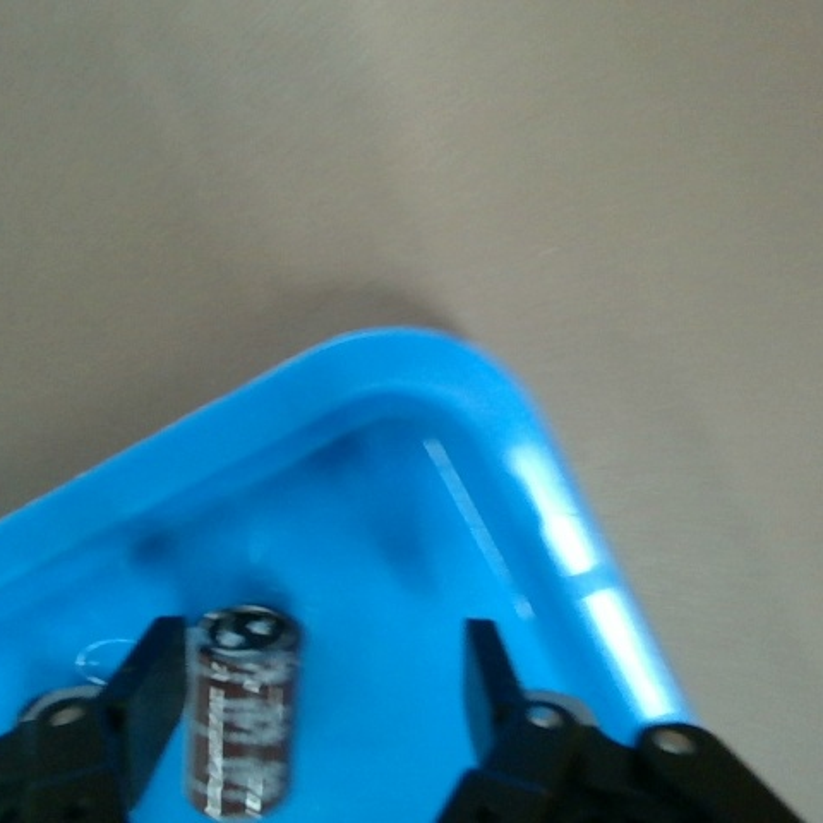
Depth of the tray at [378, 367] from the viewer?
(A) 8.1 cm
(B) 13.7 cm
B
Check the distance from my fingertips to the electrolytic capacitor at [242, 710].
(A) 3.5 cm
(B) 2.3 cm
B
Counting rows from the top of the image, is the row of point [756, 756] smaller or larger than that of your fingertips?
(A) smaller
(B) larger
B
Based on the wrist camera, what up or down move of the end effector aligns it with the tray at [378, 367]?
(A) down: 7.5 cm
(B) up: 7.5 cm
B
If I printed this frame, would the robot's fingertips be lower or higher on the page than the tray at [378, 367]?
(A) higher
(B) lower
B
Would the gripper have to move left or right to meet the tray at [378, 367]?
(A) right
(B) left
A
